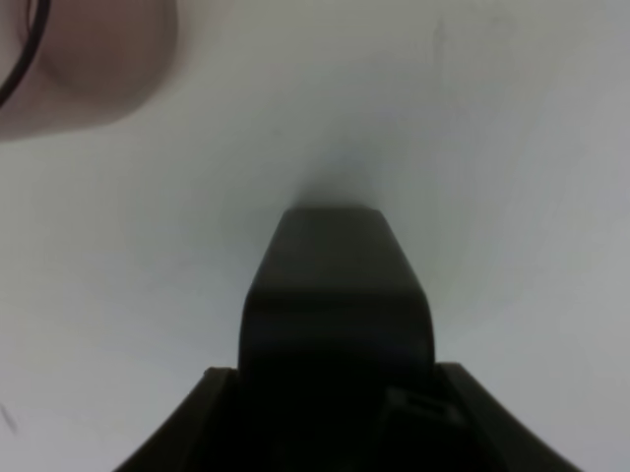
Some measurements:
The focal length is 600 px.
How far from the camera would you say the blurred pink cup @ (90,59) is, in centimetres?
=> 19.0 cm
How far does the point at (307,227) lie from the point of view of this shot, in centimetres?
=> 17.1 cm
Estimate the camera's range to the point at (343,206). Give it in centimetres.
=> 19.9 cm
